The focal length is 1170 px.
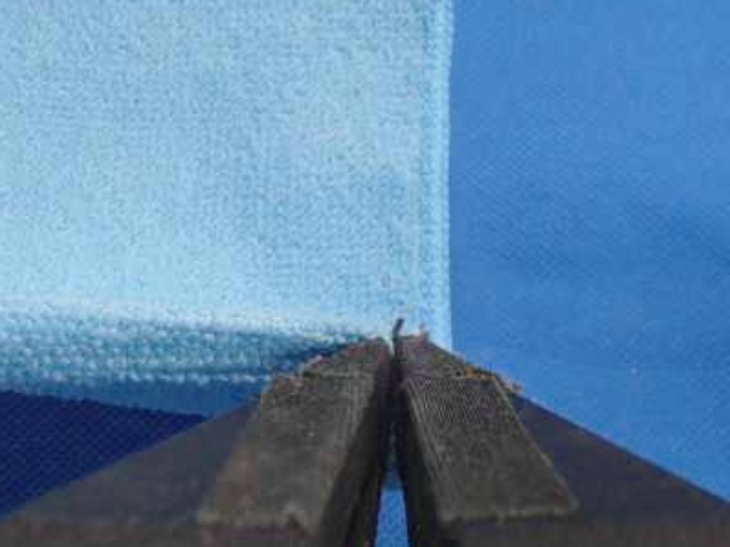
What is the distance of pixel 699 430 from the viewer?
13.2 cm

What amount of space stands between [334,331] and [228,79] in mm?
46

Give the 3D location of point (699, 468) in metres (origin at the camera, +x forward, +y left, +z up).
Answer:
(0.132, -0.038, -0.022)

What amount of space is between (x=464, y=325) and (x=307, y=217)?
3.5 centimetres

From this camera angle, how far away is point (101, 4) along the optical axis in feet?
0.621

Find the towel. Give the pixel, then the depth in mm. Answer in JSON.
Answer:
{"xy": [132, 133], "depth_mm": 183}

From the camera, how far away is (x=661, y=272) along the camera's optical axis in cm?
20.7

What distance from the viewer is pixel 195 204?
0.180m

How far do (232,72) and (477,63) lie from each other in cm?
4.8

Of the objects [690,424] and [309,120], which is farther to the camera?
[309,120]

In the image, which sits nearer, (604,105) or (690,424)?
(690,424)

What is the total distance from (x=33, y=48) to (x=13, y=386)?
5.4 cm

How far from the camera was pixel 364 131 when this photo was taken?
0.617ft

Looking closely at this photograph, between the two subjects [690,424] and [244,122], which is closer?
[690,424]

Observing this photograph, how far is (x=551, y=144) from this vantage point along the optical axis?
0.688 feet

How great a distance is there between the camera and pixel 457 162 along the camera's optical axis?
206 millimetres

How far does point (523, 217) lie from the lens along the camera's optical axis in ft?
0.674

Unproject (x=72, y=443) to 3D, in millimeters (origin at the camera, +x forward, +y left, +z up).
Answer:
(127, 32, -19)
